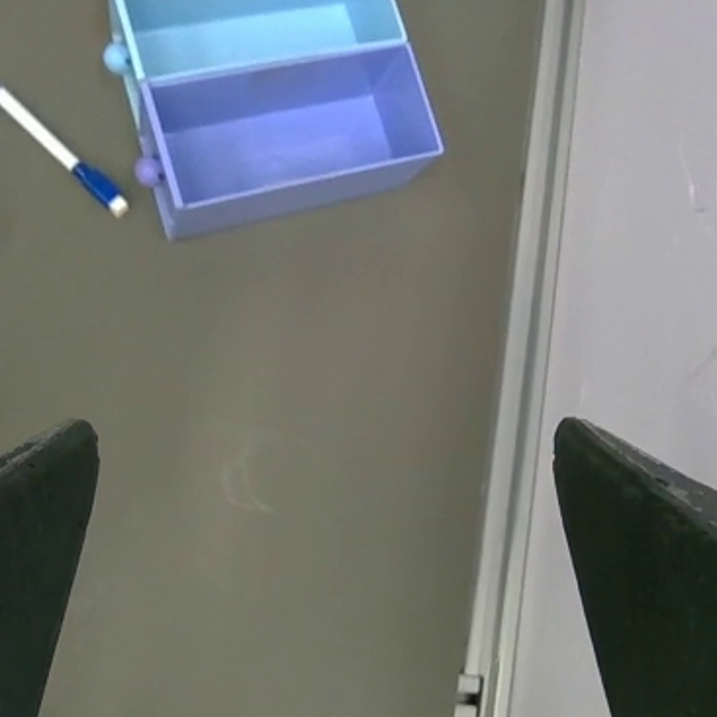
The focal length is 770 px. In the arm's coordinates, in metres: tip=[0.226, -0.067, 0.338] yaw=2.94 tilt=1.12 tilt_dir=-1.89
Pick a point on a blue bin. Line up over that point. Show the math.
Blue bin: at (253, 143)
Going straight down, the gripper lands at: (189, 490)
Gap right in the image ≈ 0.029 m
Gap up in the image ≈ 0.225 m
Image right, in the arm's axes = (cos(yaw), sin(yaw)) = (cos(2.94), sin(2.94)) = (-0.980, 0.200)
Image up, in the arm's axes = (-sin(yaw), cos(yaw)) = (-0.200, -0.980)
Move = gap right · image right + gap up · image up = 0.029 · (-0.980, 0.200) + 0.225 · (-0.200, -0.980) = (-0.073, -0.215) m
Target = tip + move = (0.226, -0.067) + (-0.073, -0.215) = (0.153, -0.282) m
Length of the move = √((-0.073)² + (-0.215)²) = 0.227 m
Lined up to begin with (within 0.02 m)? 0.227 ≥ 0.02, so no
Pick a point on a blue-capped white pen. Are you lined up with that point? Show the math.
Blue-capped white pen: at (100, 187)
Going straight down, the gripper lands at: (189, 490)
Gap right in the image ≈ -0.065 m
Gap up in the image ≈ 0.182 m
Image right, in the arm's axes = (cos(yaw), sin(yaw)) = (cos(2.94), sin(2.94)) = (-0.980, 0.200)
Image up, in the arm's axes = (-sin(yaw), cos(yaw)) = (-0.200, -0.980)
Move = gap right · image right + gap up · image up = -0.065 · (-0.980, 0.200) + 0.182 · (-0.200, -0.980) = (0.027, -0.191) m
Target = tip + move = (0.226, -0.067) + (0.027, -0.191) = (0.253, -0.258) m
Length of the move = √(0.027² + (-0.191)²) = 0.193 m
Lined up (within 0.02 m)? 0.193 ≥ 0.02, so no
